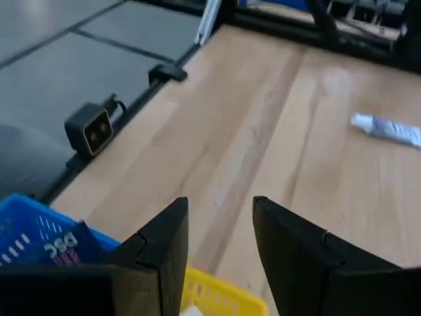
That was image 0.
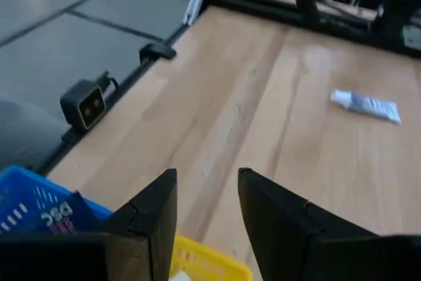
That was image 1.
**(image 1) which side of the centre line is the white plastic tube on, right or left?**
Right

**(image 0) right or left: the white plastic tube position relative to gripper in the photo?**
Right

